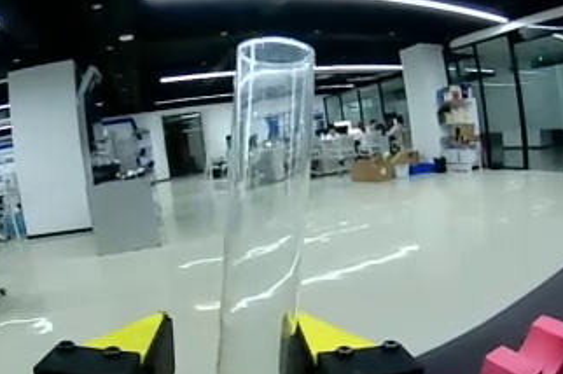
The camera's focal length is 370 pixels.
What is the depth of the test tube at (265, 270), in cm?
9.5
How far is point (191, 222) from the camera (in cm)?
443.5
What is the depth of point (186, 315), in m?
2.098
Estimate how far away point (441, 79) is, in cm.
601.0
